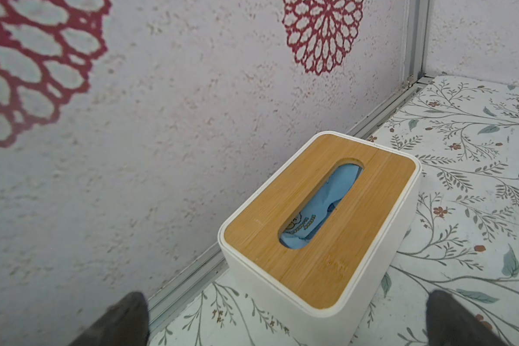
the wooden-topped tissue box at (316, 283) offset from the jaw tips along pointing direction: 80 millimetres
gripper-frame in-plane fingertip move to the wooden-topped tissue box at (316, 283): right by 20 millimetres and down by 89 millimetres
